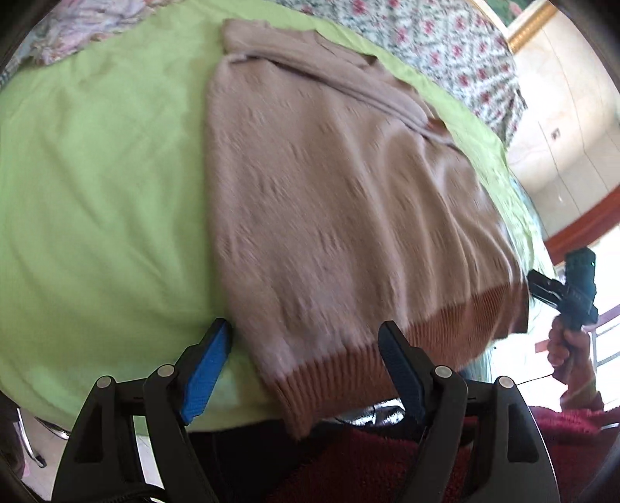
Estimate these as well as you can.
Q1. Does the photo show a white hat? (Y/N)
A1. N.

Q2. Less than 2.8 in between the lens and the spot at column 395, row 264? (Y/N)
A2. N.

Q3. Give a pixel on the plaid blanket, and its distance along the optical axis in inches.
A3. No plaid blanket in this image.

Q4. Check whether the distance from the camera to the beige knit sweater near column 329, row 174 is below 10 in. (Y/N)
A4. Y.

